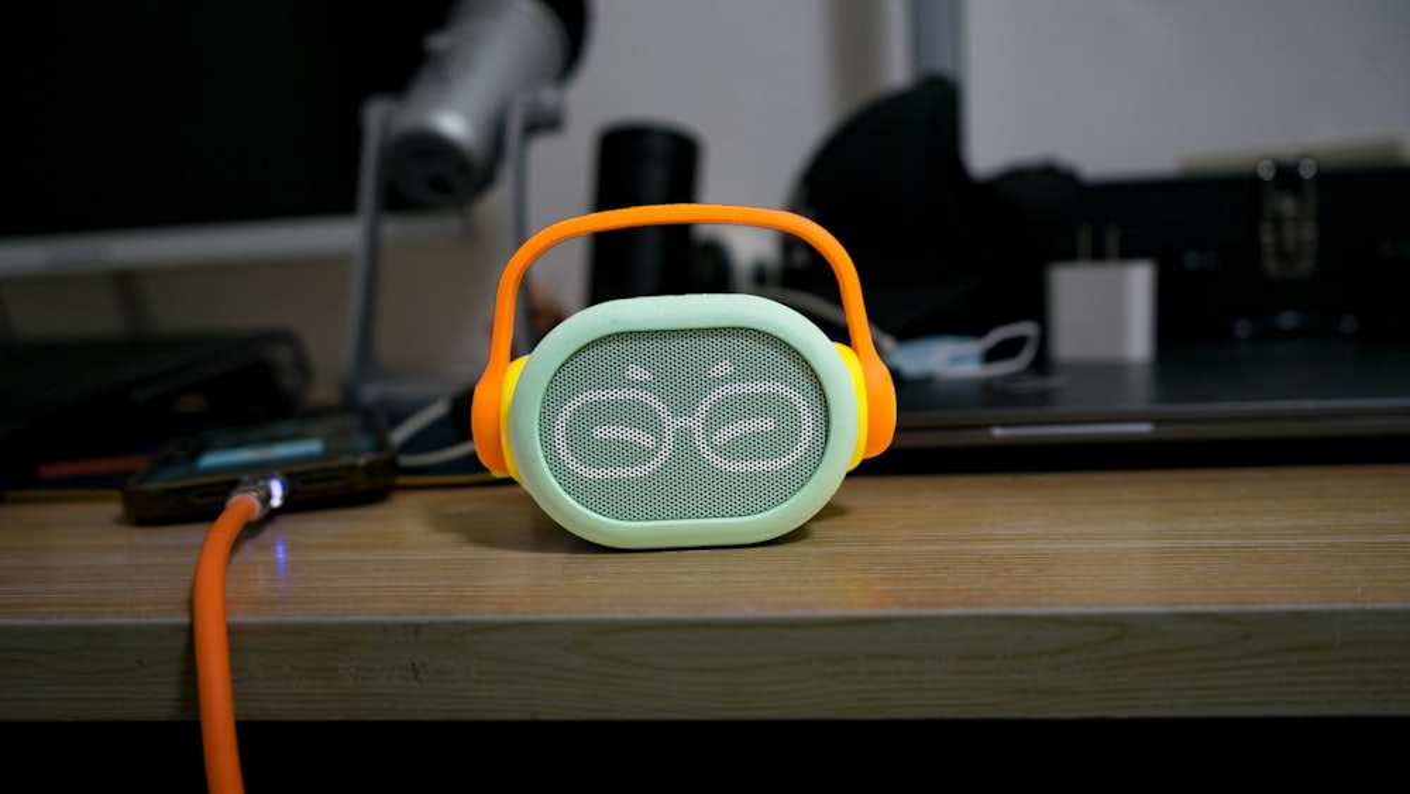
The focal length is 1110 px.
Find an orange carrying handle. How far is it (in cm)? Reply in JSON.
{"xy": [666, 217], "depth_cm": 27.8}
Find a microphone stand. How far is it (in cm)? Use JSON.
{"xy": [371, 219], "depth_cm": 53.6}
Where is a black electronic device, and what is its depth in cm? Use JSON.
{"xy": [267, 453], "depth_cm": 34.2}
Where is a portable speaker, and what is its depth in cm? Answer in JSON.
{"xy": [683, 399], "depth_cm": 27.4}
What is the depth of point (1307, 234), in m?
0.492
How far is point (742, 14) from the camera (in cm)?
62.9
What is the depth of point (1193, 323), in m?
0.512
